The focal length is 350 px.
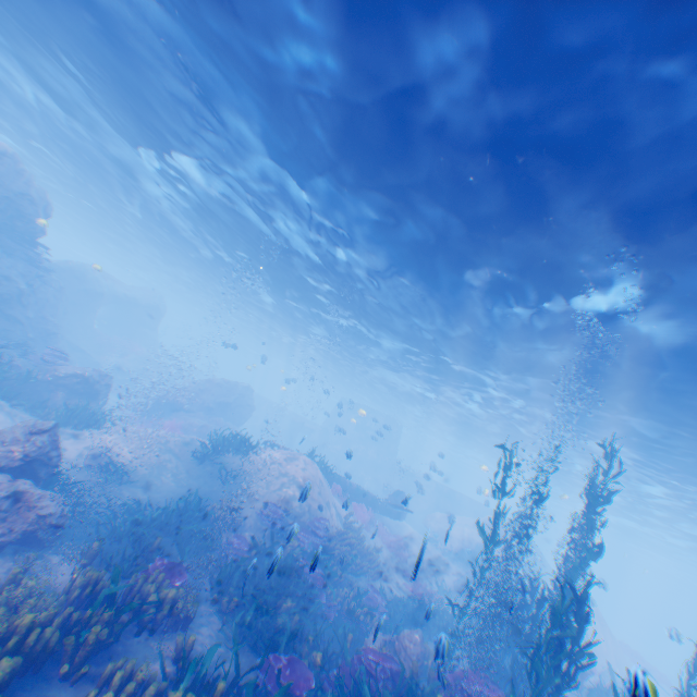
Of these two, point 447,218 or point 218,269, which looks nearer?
point 447,218

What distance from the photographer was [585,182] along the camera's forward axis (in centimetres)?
784

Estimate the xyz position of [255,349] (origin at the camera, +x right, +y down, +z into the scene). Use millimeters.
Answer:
(-16966, 99, 63500)

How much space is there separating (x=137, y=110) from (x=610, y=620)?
97388 mm

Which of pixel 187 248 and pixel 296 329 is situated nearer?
pixel 187 248

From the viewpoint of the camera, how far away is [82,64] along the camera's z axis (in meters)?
12.8

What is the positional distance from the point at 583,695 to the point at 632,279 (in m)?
16.4

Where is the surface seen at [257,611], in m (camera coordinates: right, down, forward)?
(-2.36, 6.82, 9.04)

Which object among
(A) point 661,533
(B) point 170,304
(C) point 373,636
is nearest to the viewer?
(C) point 373,636

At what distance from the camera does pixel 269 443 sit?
2053 centimetres

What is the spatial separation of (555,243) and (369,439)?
36438 mm

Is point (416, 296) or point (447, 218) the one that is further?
point (416, 296)

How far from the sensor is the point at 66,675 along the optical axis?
5492 millimetres

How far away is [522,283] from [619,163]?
506cm

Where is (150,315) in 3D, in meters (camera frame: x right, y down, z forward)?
(-21.16, -3.56, 37.31)

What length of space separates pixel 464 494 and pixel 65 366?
37448mm

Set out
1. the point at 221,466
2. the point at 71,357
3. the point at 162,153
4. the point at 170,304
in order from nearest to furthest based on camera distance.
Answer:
the point at 221,466, the point at 162,153, the point at 71,357, the point at 170,304

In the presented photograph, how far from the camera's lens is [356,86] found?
27.6 ft

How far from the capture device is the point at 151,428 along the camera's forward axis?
53.3 feet

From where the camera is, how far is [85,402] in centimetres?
1722

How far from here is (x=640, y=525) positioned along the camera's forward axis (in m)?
39.1

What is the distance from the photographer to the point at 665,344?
11266 mm

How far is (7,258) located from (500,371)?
87.1 feet
